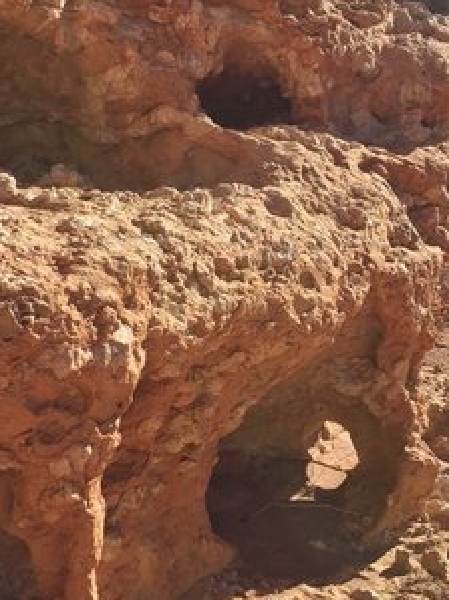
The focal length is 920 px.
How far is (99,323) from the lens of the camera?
107 inches

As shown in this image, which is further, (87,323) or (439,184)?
(439,184)

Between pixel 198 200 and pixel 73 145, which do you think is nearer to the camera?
pixel 198 200

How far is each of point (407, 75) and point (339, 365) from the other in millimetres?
1904

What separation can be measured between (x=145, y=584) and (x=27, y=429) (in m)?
1.16

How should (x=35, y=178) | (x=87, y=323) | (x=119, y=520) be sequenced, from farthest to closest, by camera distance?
(x=35, y=178), (x=119, y=520), (x=87, y=323)

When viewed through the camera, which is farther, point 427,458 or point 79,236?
point 427,458

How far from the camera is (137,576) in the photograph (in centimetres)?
344

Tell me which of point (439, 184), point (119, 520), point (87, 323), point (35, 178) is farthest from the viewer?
point (439, 184)

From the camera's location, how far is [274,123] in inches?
189

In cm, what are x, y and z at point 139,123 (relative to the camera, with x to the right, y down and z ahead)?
(-39, -82, 421)

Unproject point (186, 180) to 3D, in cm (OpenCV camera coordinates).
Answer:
(-18, -56, 423)

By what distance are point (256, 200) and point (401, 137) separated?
5.95 ft

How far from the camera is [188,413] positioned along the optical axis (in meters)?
3.36

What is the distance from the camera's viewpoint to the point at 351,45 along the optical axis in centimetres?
512

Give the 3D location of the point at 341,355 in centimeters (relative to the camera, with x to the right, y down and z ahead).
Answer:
(57, 27, 452)

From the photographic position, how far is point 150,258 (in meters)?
3.04

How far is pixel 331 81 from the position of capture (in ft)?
16.6

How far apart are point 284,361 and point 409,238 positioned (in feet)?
3.94

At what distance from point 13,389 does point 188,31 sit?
2414 millimetres

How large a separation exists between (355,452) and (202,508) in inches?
67.1

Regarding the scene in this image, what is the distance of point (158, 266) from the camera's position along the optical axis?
3.05 meters

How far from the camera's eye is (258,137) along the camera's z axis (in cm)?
425
